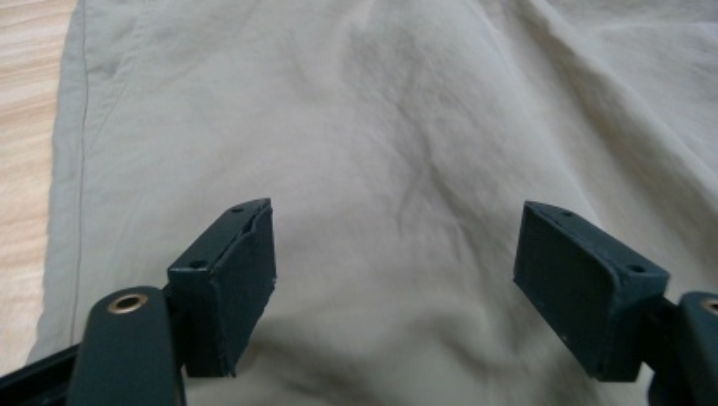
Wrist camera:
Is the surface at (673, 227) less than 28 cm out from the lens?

yes

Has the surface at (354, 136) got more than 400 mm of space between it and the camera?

no

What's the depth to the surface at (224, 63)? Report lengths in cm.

18.7 cm from the camera.

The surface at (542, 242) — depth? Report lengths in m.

Depth: 0.089 m.

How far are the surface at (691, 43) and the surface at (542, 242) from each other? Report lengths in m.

About 0.222 m, straight-line.

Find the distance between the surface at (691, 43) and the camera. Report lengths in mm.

Depth: 215 mm.

